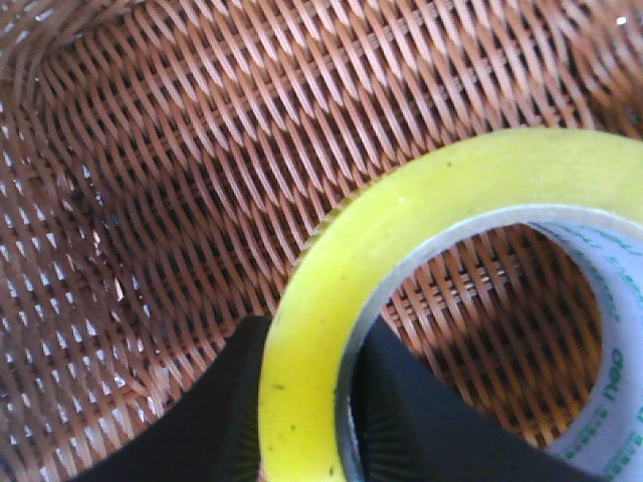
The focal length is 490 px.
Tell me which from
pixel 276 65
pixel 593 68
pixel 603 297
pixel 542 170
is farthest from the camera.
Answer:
pixel 276 65

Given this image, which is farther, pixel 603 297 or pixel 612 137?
pixel 603 297

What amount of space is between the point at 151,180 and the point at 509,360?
0.481 feet

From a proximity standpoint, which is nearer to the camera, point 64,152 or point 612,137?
point 612,137

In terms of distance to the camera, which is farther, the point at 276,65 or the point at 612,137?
the point at 276,65

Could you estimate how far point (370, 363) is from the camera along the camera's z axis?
88mm

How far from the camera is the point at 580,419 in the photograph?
136 mm

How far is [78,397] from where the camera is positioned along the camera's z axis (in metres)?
0.168

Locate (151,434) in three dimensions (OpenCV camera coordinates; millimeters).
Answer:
(-23, 29, 66)

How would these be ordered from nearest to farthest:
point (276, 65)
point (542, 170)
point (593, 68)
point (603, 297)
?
point (542, 170) → point (603, 297) → point (593, 68) → point (276, 65)

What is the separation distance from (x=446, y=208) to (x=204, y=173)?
122 millimetres

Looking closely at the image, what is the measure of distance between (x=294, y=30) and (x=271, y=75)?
0.060 feet

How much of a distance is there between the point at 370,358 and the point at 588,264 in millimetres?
76

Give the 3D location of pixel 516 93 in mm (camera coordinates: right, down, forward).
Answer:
(67, -43, 171)

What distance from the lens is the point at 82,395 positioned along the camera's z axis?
0.169 meters

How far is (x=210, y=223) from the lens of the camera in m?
0.187

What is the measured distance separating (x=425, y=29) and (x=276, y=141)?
0.217 ft

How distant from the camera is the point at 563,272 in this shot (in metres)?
0.169

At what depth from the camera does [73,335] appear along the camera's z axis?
17.4 centimetres

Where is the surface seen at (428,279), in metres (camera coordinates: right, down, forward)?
(0.038, 0.022, 0.176)

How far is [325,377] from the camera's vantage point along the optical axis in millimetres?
90

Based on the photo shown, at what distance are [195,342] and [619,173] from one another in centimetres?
15.1

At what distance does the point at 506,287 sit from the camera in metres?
0.174
